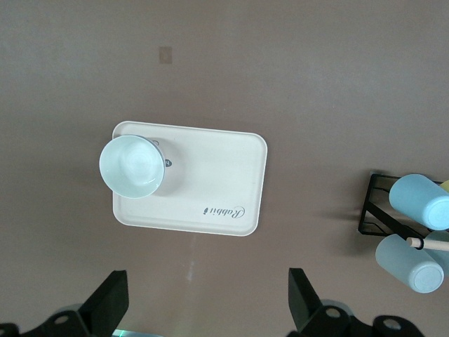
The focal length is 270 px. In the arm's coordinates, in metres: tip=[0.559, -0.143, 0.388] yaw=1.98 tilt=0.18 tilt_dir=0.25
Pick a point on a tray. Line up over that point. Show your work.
Tray: pixel (218, 180)
Spot straight below the gripper: (226, 151)
Gap right in the picture: about -0.018 m
Gap up in the picture: about -0.060 m
Picture right, in the arm's axes = (cos(yaw), sin(yaw)) = (cos(1.98), sin(1.98)) = (-0.398, 0.917)
Picture up, in the arm's axes = (-sin(yaw), cos(yaw)) = (-0.917, -0.398)
Move = gap right * picture right + gap up * picture up = -0.018 * (-0.398, 0.917) + (-0.060) * (-0.917, -0.398) = (0.062, 0.007) m
New position = tip + move = (0.559, -0.143) + (0.062, 0.007) = (0.621, -0.136) m
Length of the move = sqrt(0.062^2 + 0.007^2) = 0.062 m
Lined up already (within 0.02 m)? 0.062 >= 0.02, so no
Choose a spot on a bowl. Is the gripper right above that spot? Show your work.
Bowl: pixel (134, 167)
Spot straight below the gripper: (226, 151)
Gap right in the picture: about -0.183 m
Gap up in the picture: about -0.027 m
Picture right, in the arm's axes = (cos(yaw), sin(yaw)) = (cos(1.98), sin(1.98)) = (-0.398, 0.917)
Picture up, in the arm's axes = (-sin(yaw), cos(yaw)) = (-0.917, -0.398)
Move = gap right * picture right + gap up * picture up = -0.183 * (-0.398, 0.917) + (-0.027) * (-0.917, -0.398) = (0.098, -0.157) m
New position = tip + move = (0.559, -0.143) + (0.098, -0.157) = (0.657, -0.300) m
Length of the move = sqrt(0.098^2 + (-0.157)^2) = 0.185 m
Lined up (within 0.02 m)? 0.185 >= 0.02, so no
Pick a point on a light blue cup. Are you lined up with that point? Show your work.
Light blue cup: pixel (420, 202)
Spot straight below the gripper: (226, 151)
Gap right in the picture: about 0.303 m
Gap up in the picture: about -0.058 m
Picture right, in the arm's axes = (cos(yaw), sin(yaw)) = (cos(1.98), sin(1.98)) = (-0.398, 0.917)
Picture up, in the arm's axes = (-sin(yaw), cos(yaw)) = (-0.917, -0.398)
Move = gap right * picture right + gap up * picture up = 0.303 * (-0.398, 0.917) + (-0.058) * (-0.917, -0.398) = (-0.067, 0.301) m
New position = tip + move = (0.559, -0.143) + (-0.067, 0.301) = (0.492, 0.158) m
Length of the move = sqrt((-0.067)^2 + 0.301^2) = 0.308 m
Lined up (within 0.02 m)? 0.308 >= 0.02, so no
